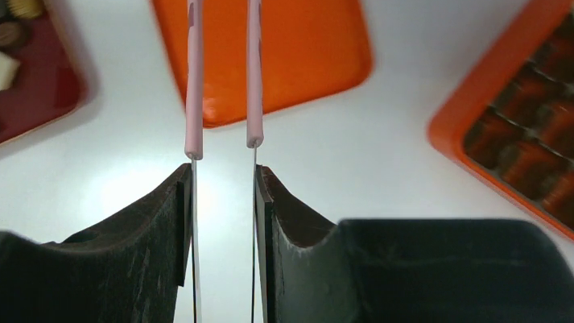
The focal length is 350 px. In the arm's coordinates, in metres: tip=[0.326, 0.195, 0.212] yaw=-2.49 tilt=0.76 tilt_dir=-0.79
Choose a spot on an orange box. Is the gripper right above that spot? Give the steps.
Orange box: at (527, 138)
Going straight down, the gripper lands at: (260, 122)
Gap right in the picture ~ 0.223 m
Gap up in the picture ~ -0.006 m
Picture right, in the arm's axes = (cos(yaw), sin(yaw)) = (cos(-2.49), sin(-2.49)) = (-0.795, -0.606)
Picture up, in the arm's axes = (-sin(yaw), cos(yaw)) = (0.606, -0.795)
Move = gap right * picture right + gap up * picture up = 0.223 * (-0.795, -0.606) + (-0.006) * (0.606, -0.795) = (-0.181, -0.130) m
Target = tip + move = (0.326, 0.195) + (-0.181, -0.130) = (0.145, 0.065) m
Distance to move = sqrt((-0.181)**2 + (-0.130)**2) = 0.223 m
Lined up (within 0.02 m)? 0.223 >= 0.02, so no
